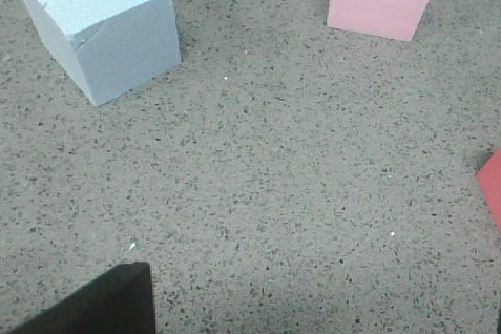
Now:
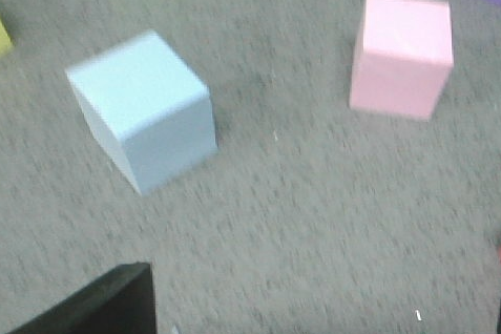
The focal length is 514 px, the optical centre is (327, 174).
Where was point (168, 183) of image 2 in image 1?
[127, 95]
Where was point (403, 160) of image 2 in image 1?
[382, 81]
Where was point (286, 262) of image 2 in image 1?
[254, 179]
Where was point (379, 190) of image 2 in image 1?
[356, 111]
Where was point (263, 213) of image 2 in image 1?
[230, 130]
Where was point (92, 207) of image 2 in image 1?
[42, 116]
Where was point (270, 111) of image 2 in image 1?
[240, 26]
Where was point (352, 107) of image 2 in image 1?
[329, 24]
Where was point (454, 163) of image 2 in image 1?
[435, 86]
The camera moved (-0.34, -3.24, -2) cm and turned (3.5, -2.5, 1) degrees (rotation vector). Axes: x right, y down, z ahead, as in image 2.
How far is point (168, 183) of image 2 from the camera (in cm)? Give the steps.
In image 1: (127, 95)
Lens distortion: small
Without the rotation = (127, 95) rotated by (-3.5, 2.5, -1) degrees = (153, 131)
Parallax in y = 131 − 183 = -52 px
Pixels from centre = 131 − 174 = -43 px
Depth = (focal length × move down − pixels from centre × move ahead) / parallax = (514 × (-3.24) − (-43) × (-2)) / (-52) = (-1665.36 − 86) / (-52) = -1751.36 / (-52) = 33.7 cm
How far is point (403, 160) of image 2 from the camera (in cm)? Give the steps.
In image 1: (382, 81)
Lens distortion: small
Without the rotation = (382, 81) rotated by (-3.5, 2.5, -1) degrees = (403, 112)
Parallax in y = 112 − 160 = -48 px
Pixels from centre = 112 − 174 = -62 px
Depth = (focal length × move down − pixels from centre × move ahead) / parallax = (514 × (-3.24) − (-62) × (-2)) / (-48) = (-1665.36 − 124) / (-48) = -1789.36 / (-48) = 37.3 cm
